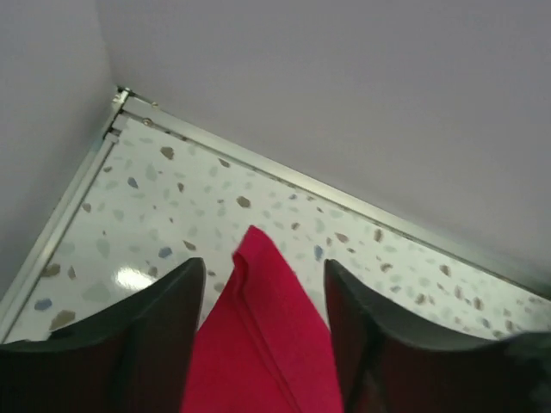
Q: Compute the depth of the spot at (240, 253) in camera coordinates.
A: 41.7 cm from the camera.
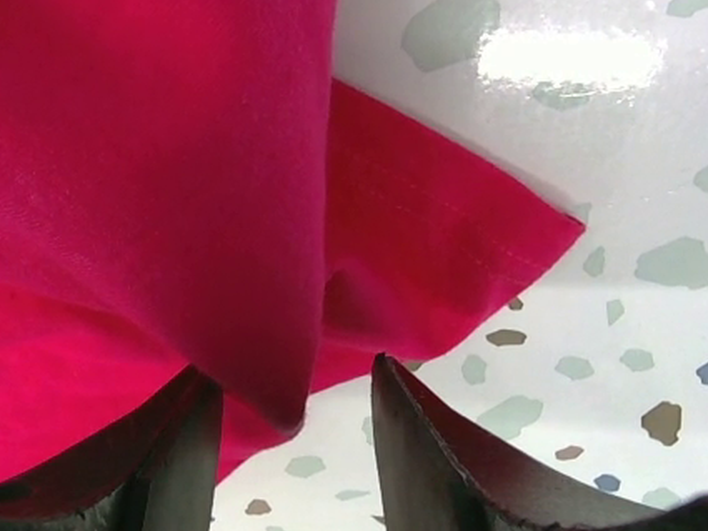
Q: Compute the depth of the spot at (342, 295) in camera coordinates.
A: 16.2 cm from the camera.
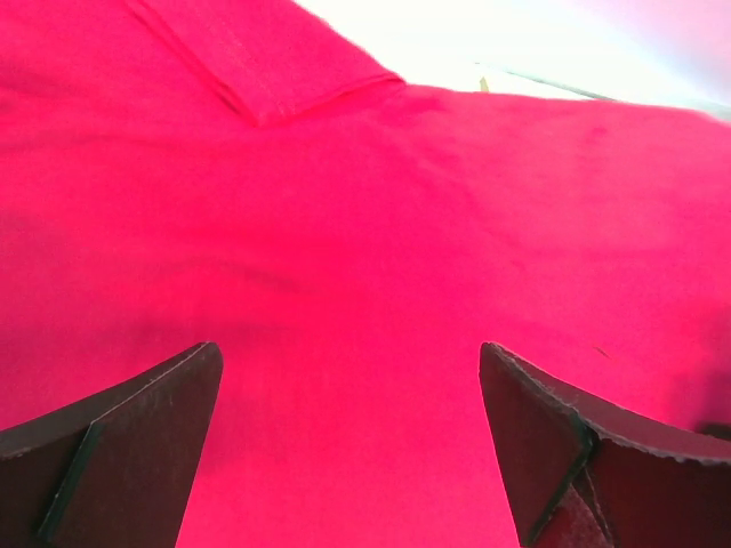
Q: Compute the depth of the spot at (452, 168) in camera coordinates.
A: 27.2 cm from the camera.
